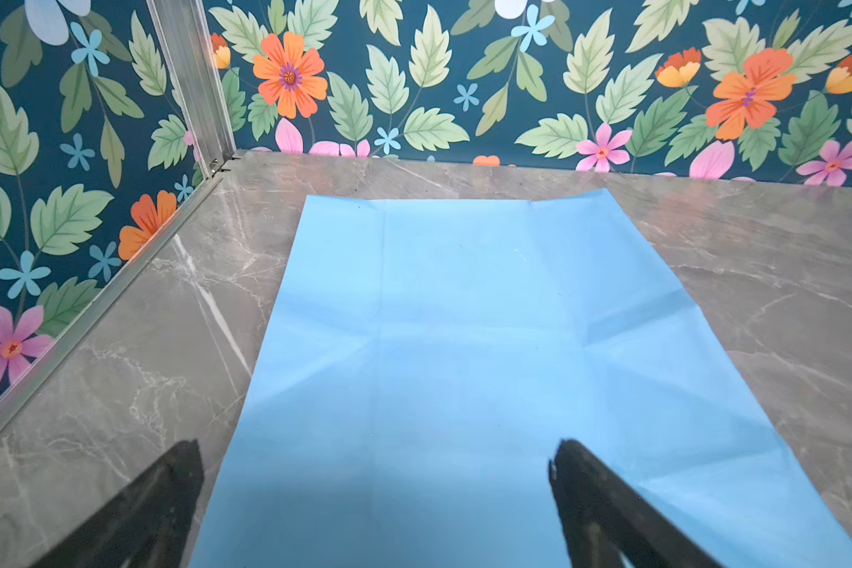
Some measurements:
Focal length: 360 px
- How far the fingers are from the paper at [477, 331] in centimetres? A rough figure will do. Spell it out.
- sixteen centimetres
